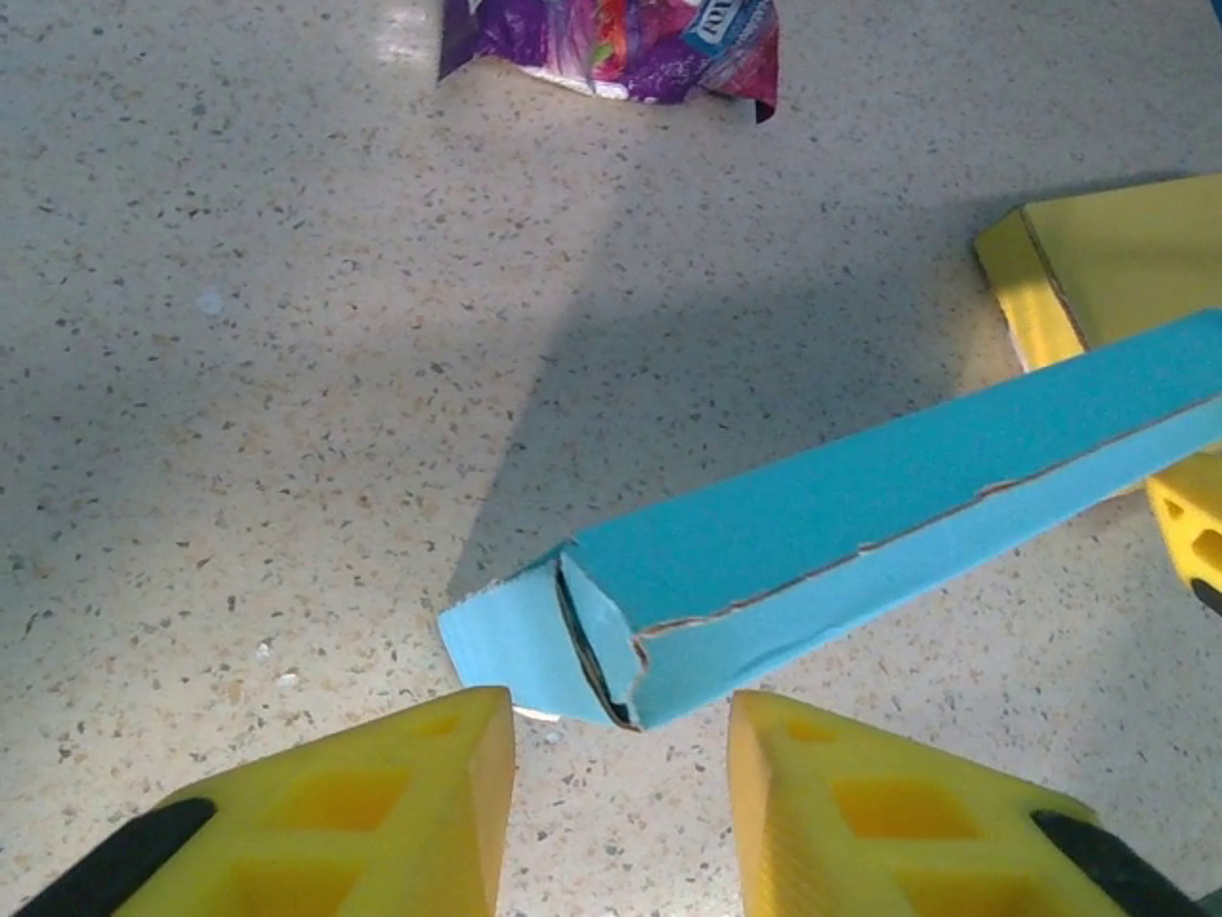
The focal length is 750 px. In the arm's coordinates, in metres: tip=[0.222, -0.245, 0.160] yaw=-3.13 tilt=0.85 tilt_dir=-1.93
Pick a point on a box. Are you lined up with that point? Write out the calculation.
Box: pixel (860, 516)
Where the gripper would land if lowered vertically: (435, 707)
Offset right in the picture ≈ 0.044 m
Offset up in the picture ≈ 0.031 m
Picture right, in the arm's axes = (cos(yaw), sin(yaw)) = (cos(-3.13), sin(-3.13)) = (-1.000, -0.012)
Picture up, in the arm's axes = (-sin(yaw), cos(yaw)) = (0.012, -1.000)
Move = offset right × picture right + offset up × picture up = 0.044 × (-1.000, -0.012) + 0.031 × (0.012, -1.000) = (-0.044, -0.032) m
Goal = tip + move = (0.222, -0.245) + (-0.044, -0.032) = (0.178, -0.277) m
Distance to move = √((-0.044)² + (-0.032)²) = 0.054 m
Lined up (within 0.02 m)? 0.054 ≥ 0.02, so no
